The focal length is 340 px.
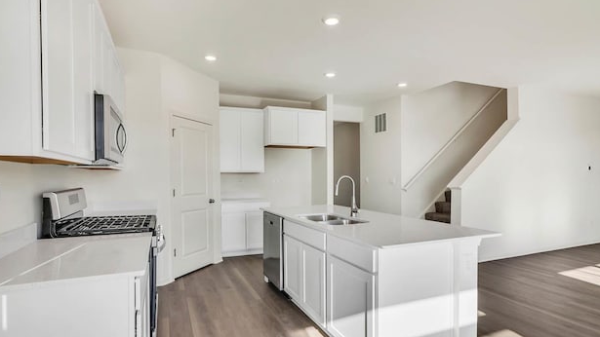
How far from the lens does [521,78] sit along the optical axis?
185 inches

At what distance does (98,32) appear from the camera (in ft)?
6.63

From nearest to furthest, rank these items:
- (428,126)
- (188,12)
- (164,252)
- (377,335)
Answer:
(377,335)
(188,12)
(164,252)
(428,126)

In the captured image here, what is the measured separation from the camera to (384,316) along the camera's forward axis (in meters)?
2.03

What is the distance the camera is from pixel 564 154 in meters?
5.59

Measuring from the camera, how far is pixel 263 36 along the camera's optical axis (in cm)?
328

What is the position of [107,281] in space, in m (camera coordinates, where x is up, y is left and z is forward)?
(-0.44, 0.74, 1.32)

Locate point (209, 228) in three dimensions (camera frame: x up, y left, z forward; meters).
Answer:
(-0.82, 1.23, 4.67)

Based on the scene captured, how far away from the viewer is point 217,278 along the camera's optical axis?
13.6ft

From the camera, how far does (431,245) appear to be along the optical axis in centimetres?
216

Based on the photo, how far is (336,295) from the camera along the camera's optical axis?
7.99ft

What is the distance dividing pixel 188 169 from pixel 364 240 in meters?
2.88

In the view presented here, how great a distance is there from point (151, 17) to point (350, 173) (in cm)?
596

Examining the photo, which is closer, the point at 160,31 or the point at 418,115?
the point at 160,31

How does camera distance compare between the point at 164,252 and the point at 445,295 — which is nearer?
the point at 445,295

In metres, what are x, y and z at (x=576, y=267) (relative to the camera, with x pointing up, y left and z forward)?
(-1.31, -3.65, 4.55)

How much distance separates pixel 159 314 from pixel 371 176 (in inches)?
177

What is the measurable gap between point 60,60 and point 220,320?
7.82ft

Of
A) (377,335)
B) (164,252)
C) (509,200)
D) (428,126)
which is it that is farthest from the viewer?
(428,126)

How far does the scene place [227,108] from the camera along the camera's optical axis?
5239 mm

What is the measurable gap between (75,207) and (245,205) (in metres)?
2.79

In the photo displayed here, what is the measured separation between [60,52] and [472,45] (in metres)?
3.53

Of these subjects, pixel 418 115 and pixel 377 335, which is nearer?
pixel 377 335
